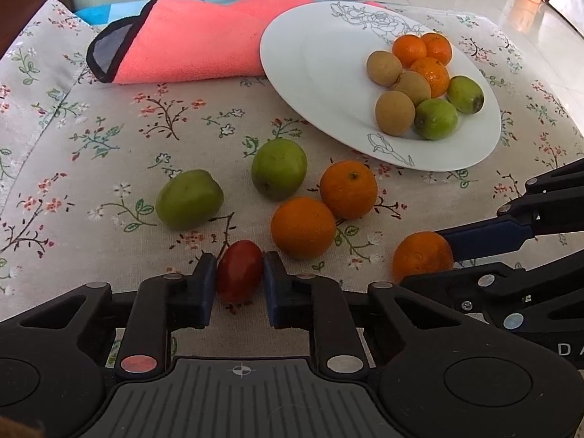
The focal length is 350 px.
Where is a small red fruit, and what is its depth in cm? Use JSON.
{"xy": [239, 270], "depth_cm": 14.6}
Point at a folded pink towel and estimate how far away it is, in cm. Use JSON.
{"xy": [190, 44], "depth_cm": 25.6}
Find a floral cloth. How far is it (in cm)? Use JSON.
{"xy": [20, 152], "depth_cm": 22.2}
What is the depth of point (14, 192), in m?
0.203
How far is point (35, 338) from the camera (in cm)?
6.1
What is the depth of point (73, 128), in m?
0.238
